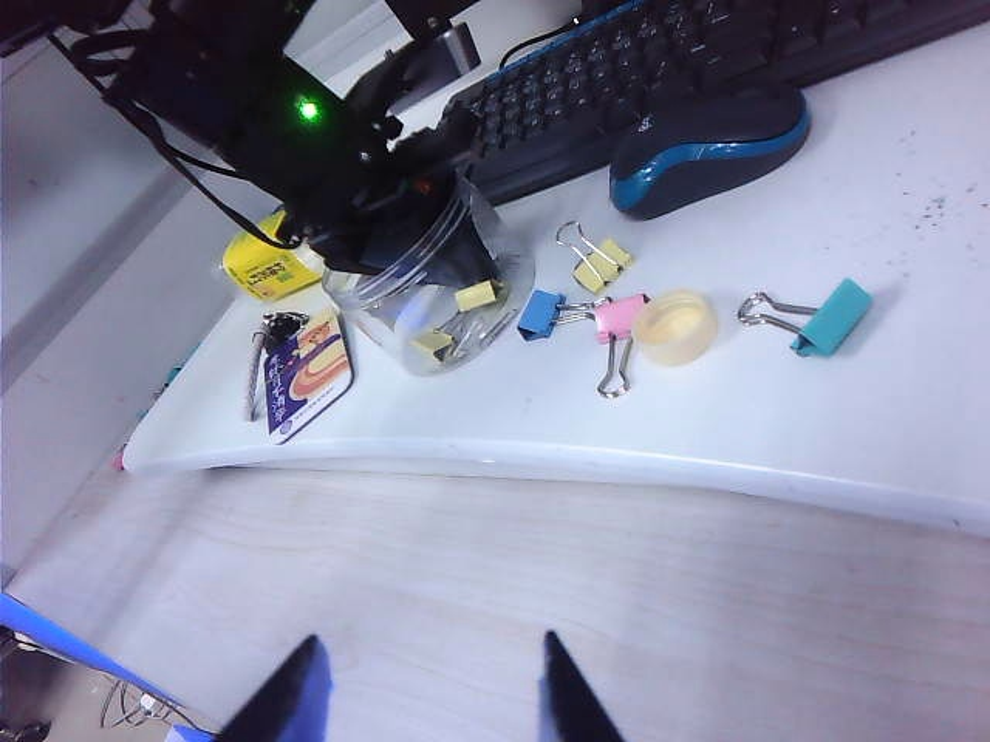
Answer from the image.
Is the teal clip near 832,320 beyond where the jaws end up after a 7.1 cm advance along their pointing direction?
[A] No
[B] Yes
B
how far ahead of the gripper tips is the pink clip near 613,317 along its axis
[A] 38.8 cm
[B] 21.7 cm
B
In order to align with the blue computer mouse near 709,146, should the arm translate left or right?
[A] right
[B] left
A
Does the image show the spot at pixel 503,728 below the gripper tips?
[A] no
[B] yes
B
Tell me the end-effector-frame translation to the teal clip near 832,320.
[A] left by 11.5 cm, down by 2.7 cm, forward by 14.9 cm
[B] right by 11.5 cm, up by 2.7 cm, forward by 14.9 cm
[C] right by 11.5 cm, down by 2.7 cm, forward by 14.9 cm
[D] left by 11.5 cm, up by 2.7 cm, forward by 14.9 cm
C
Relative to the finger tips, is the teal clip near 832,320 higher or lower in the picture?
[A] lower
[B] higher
B
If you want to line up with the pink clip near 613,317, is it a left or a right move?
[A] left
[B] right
B
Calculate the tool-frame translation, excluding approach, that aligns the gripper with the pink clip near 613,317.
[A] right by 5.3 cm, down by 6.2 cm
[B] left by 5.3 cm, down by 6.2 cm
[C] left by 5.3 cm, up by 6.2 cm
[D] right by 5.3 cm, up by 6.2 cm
A
